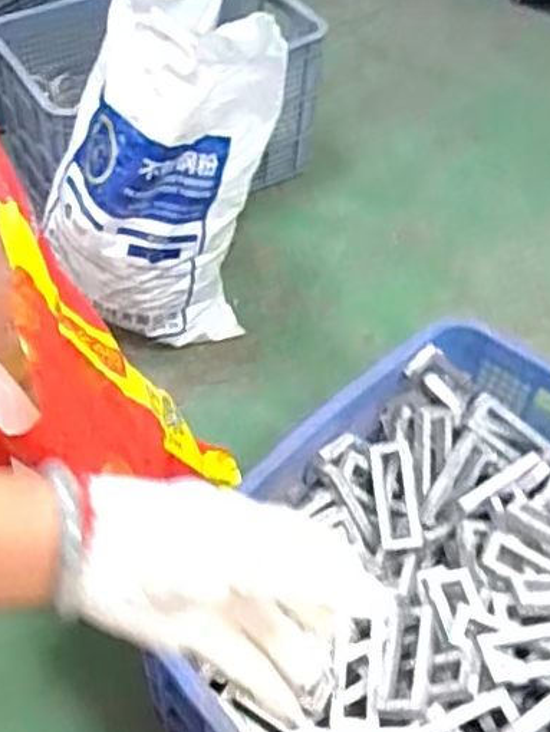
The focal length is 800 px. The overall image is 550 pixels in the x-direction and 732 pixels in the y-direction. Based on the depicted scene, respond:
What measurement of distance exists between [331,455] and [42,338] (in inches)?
16.09

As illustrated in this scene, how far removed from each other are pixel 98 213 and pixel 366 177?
643 millimetres

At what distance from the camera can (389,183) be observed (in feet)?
5.07

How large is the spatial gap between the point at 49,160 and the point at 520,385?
0.82 metres

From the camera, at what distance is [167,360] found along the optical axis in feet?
4.08

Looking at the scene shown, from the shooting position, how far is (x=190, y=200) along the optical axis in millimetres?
1097

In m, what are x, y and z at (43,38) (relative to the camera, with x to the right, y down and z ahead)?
(-0.436, -0.616, 1.454)

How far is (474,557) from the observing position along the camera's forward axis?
2.778 ft

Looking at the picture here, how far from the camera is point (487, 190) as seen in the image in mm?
1566

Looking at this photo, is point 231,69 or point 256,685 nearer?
point 256,685

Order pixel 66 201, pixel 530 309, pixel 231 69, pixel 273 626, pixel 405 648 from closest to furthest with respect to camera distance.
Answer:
pixel 273 626
pixel 405 648
pixel 231 69
pixel 66 201
pixel 530 309

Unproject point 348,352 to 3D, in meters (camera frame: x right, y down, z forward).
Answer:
(0.108, -0.021, 1.269)

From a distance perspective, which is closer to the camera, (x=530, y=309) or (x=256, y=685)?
(x=256, y=685)

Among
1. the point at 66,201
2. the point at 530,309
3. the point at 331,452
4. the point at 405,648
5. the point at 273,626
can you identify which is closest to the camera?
the point at 273,626

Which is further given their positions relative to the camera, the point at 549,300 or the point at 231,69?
the point at 549,300

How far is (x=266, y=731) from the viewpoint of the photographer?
28.52 inches

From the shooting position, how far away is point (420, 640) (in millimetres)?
772

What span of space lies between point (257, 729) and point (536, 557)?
1.032ft

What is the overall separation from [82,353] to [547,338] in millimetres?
926

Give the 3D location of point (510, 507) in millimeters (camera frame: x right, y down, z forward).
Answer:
(234, 144, 852)

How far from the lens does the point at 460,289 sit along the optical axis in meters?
1.42

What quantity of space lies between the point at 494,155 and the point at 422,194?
0.20 meters

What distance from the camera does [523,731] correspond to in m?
0.68
